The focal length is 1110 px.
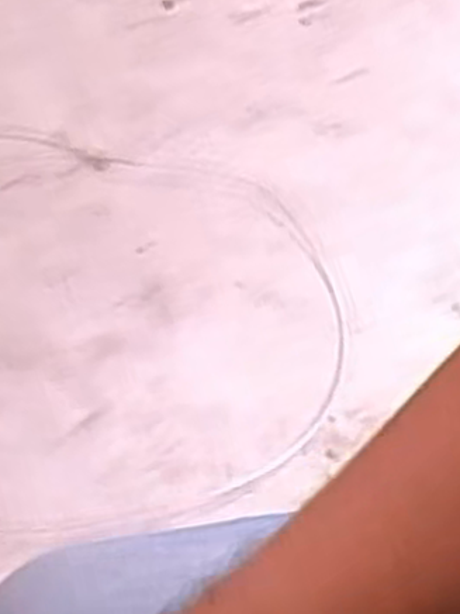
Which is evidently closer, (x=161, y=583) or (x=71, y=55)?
(x=161, y=583)

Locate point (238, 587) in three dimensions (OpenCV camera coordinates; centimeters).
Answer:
(0.3, 7.3, 28.4)

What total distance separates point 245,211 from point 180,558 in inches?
25.62

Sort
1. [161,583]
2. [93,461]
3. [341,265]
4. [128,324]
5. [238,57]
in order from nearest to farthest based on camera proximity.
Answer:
[161,583] < [93,461] < [128,324] < [341,265] < [238,57]

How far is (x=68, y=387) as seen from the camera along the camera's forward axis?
2.802 feet

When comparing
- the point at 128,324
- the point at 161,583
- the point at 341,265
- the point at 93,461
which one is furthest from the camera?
the point at 341,265

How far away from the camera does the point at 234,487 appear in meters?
0.813

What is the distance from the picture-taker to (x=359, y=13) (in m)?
1.351

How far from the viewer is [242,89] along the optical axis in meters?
1.202

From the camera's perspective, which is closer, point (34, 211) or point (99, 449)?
point (99, 449)

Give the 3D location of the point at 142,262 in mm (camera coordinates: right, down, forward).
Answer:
(-76, -38, 975)

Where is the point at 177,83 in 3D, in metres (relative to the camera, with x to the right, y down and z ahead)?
(-0.055, -0.223, 1.169)

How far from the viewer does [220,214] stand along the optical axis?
103.2cm

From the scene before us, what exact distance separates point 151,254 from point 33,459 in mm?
253

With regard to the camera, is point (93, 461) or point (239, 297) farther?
point (239, 297)

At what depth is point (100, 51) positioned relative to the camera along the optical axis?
1.191 meters

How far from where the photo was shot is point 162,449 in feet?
2.718

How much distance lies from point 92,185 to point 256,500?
1.224 ft

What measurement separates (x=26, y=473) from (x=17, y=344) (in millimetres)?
139

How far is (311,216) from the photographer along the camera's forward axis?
106.1 cm

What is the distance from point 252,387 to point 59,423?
0.162 m

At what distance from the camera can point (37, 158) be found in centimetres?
105.2

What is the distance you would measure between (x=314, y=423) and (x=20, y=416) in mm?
230
